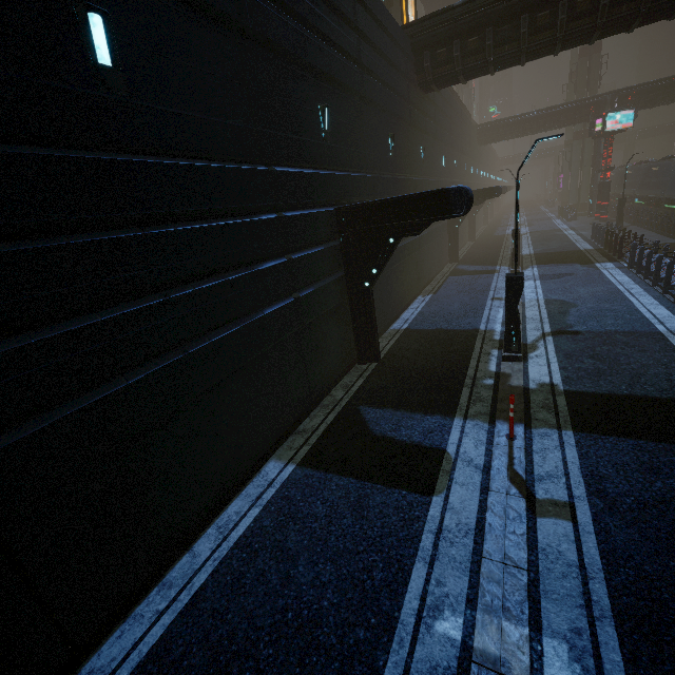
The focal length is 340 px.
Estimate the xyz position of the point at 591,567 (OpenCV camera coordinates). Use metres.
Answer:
(3.26, 2.97, 4.34)

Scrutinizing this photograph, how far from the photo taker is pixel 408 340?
1259 centimetres

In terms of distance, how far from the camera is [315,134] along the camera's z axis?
29.8ft

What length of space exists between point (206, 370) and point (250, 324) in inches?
53.2

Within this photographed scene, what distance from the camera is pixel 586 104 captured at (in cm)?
3531

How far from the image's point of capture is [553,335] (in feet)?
36.1

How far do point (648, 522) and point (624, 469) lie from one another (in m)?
1.07

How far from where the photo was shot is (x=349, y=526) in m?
5.47

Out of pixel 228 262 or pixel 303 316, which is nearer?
pixel 228 262

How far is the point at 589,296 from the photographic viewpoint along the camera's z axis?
1396cm

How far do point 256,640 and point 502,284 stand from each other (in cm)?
1810

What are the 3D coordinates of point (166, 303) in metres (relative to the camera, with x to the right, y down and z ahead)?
(-2.57, -0.51, 5.07)

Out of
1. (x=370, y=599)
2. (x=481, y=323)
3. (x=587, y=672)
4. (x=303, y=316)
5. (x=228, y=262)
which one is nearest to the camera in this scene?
(x=587, y=672)

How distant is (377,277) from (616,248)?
18.1 meters

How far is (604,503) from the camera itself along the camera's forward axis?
16.9ft

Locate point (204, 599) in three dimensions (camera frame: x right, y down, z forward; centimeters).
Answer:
(-187, 367, 473)

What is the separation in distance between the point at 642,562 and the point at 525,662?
213 centimetres

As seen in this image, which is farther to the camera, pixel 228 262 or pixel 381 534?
pixel 228 262

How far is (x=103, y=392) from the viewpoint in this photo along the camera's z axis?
14.3 feet

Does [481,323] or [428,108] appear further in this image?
[428,108]

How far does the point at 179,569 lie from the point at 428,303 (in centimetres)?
1442

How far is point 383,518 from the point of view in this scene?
18.1 ft

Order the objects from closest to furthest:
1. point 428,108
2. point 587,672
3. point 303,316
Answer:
point 587,672
point 303,316
point 428,108
